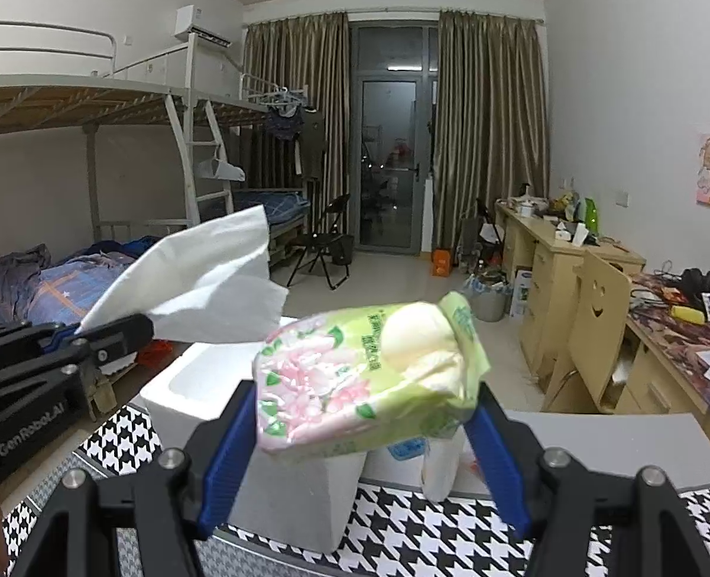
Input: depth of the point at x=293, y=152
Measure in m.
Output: 3.694
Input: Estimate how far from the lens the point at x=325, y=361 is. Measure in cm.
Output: 11.6
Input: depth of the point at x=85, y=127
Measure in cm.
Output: 183.1
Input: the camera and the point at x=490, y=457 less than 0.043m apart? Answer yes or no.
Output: no
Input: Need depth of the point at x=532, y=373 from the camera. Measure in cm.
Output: 181.0
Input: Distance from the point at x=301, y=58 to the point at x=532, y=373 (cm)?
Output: 370.6
